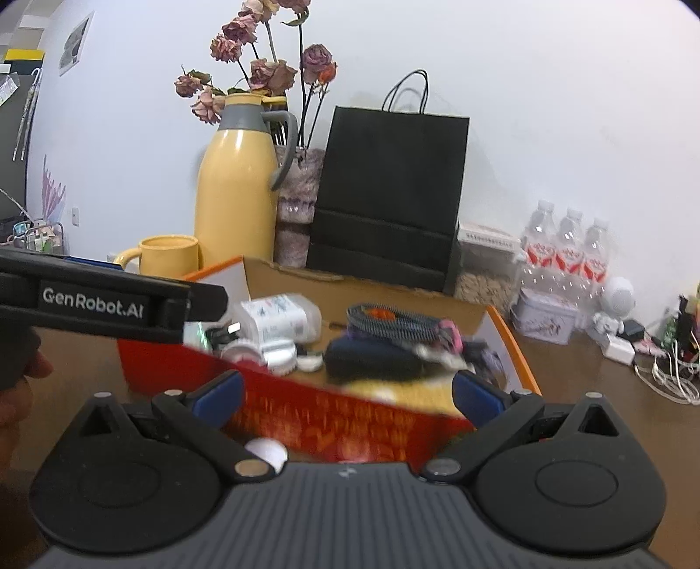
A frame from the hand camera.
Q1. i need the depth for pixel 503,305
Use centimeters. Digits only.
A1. 50.0

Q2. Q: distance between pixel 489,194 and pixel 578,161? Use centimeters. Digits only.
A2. 20.5

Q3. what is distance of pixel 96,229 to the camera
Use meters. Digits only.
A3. 1.060

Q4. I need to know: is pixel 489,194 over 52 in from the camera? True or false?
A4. False.

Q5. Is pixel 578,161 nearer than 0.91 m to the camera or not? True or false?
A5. True.

